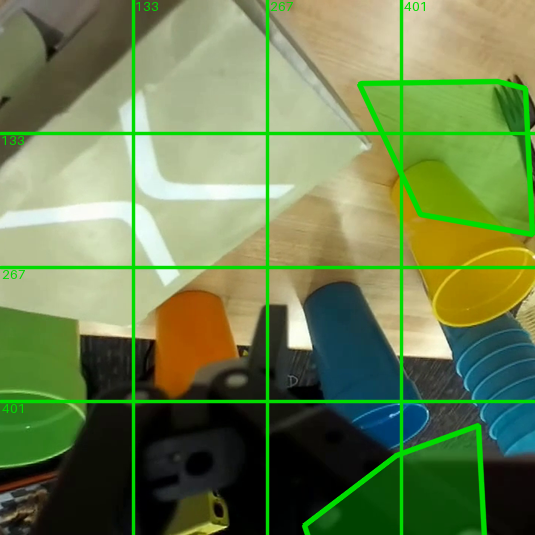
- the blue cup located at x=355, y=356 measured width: 7.4 centimetres
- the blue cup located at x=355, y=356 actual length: 16.9 centimetres
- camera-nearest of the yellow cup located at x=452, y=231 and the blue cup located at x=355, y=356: the yellow cup
